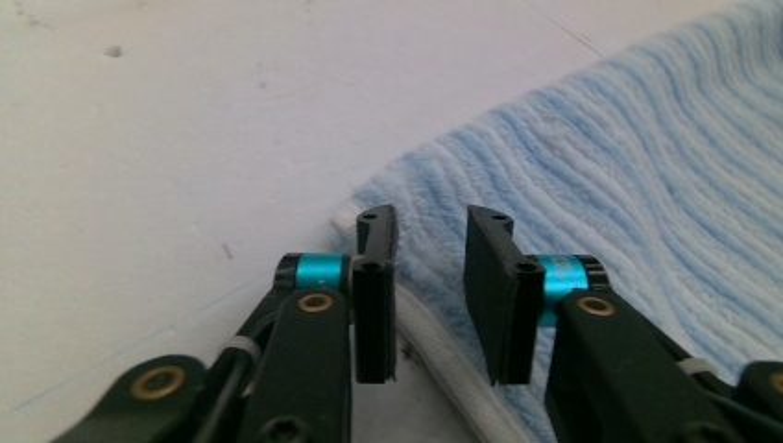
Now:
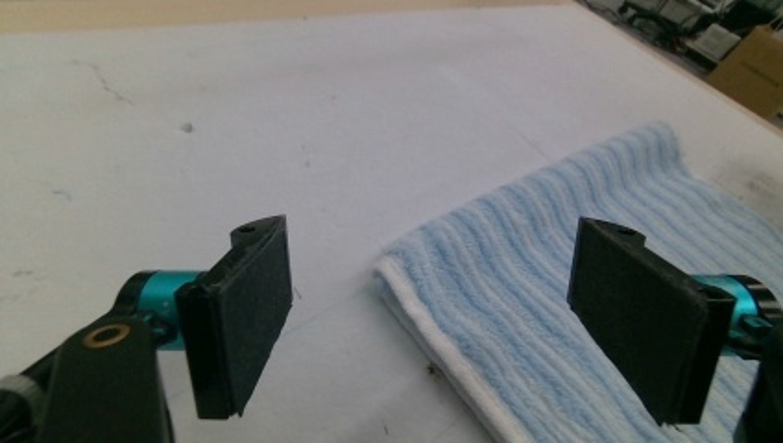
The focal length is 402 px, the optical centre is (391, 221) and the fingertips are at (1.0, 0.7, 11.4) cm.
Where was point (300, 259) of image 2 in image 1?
[237, 207]
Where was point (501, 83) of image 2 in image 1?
out of view
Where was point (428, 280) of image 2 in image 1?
[408, 233]
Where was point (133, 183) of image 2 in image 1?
[36, 121]
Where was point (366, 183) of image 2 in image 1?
[339, 106]
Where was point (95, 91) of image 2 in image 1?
[6, 17]
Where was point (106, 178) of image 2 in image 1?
[1, 116]
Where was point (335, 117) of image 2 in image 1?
[307, 26]
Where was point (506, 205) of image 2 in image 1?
[533, 117]
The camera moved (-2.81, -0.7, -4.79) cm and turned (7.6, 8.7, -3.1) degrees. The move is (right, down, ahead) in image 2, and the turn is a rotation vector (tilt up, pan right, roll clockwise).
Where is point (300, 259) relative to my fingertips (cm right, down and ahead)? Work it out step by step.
Same point in image 1: (237, 207)
Lens distortion: small
With the camera's turn undone = (237, 207) rotated by (-7.6, -8.7, 3.1) degrees = (161, 251)
Shift in x = 161 - 300 = -139 px
Pixels from centre = 161 - 391 = -230 px
Depth = (focal length * move right - pixels from centre * move ahead) / shift = (402 * (-2.81) - (-230) * (-4.79)) / (-139) = (-1129.62 - 1101.7) / (-139) = -2231.32 / (-139) = 16.1 cm
Right of the camera = (x - centre x) * depth / focal length = (300 - 391) * 16.1 / 402 = -3.6 cm
Down from the camera = (y - centre y) * depth / focal length = (259 - 221) * 16.1 / 402 = 1.5 cm
From the fingertips = (right, down, depth) - fingertips = (-3.6, 1.5, 16.1) - (1.0, 0.7, 11.4) = (-4.6, 0.8, 4.7) cm
If I closed now, would that point be between the fingertips? no
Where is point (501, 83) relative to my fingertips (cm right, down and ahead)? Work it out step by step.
Same point in image 1: out of view, so can't triangulate
Depth by eye ~ 31.2 cm
Right of the camera = (x - centre x) * depth / focal length = (501 - 391) * 31.2 / 402 = 8.5 cm
Down from the camera = (y - centre y) * depth / focal length = (83 - 221) * 31.2 / 402 = -10.7 cm
From the fingertips = (right, down, depth) - fingertips = (8.5, -10.7, 31.2) - (1.0, 0.7, 11.4) = (7.5, -11.4, 19.8) cm
If I closed now, would that point be between the fingertips? no
